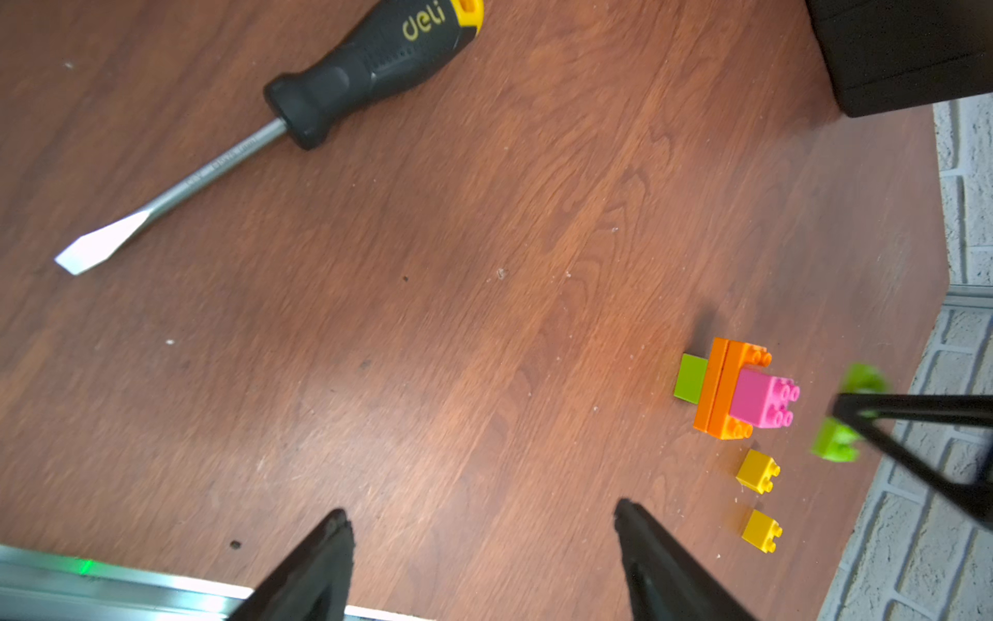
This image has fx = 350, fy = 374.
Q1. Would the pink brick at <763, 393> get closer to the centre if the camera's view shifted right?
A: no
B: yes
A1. B

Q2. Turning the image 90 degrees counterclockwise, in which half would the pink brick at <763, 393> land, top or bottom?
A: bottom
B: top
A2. B

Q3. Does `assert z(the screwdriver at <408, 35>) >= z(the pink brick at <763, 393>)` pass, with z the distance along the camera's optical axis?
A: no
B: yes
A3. A

